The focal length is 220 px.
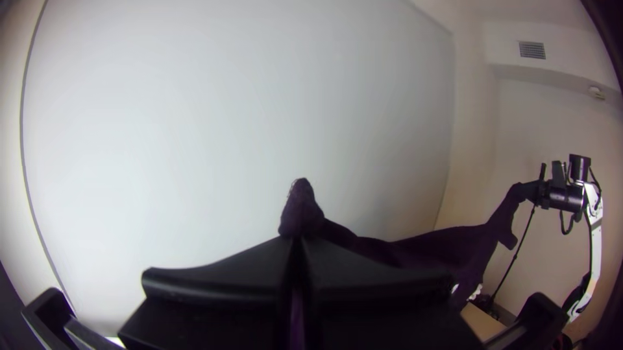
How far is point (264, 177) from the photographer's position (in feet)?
2.035

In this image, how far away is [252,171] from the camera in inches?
23.77

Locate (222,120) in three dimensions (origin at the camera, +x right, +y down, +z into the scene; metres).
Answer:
(-0.188, -0.152, 0.539)

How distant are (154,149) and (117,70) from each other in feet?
0.810

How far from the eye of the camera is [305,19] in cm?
54.3

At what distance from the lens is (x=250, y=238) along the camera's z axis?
0.650m

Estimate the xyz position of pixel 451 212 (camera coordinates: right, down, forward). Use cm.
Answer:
(93.3, 20.1, 110.0)

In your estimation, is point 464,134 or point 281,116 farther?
point 464,134

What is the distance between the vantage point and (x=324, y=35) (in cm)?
57.9

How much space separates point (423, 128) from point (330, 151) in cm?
50.3

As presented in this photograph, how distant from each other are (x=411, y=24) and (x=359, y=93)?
1.599ft

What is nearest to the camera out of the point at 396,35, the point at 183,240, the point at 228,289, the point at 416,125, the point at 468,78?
the point at 228,289

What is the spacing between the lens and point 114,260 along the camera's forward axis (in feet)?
1.655

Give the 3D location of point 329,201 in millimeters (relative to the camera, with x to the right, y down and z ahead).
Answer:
(110, 71, 728)

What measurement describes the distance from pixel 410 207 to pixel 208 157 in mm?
871

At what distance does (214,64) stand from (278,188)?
388 millimetres

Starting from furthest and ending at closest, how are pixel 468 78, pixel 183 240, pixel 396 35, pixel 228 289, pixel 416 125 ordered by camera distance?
pixel 468 78, pixel 416 125, pixel 396 35, pixel 183 240, pixel 228 289

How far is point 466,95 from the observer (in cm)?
96.7

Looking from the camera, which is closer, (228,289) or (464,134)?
(228,289)

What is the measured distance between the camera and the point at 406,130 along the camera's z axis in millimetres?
807

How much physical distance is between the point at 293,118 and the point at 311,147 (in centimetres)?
10.3

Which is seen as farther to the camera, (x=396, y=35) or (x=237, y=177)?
(x=396, y=35)

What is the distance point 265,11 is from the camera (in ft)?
1.620
